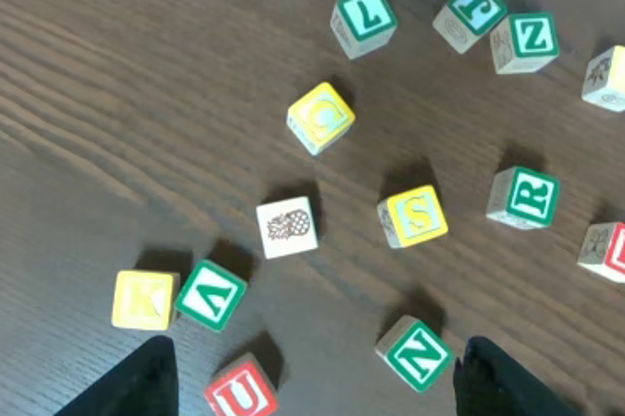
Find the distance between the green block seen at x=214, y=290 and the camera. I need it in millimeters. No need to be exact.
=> Around 303 millimeters
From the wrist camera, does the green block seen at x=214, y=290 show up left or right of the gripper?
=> Left
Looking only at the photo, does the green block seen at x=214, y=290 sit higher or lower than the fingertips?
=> Higher
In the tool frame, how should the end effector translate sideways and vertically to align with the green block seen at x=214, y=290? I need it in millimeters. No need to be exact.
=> Left by 54 millimeters / down by 118 millimeters
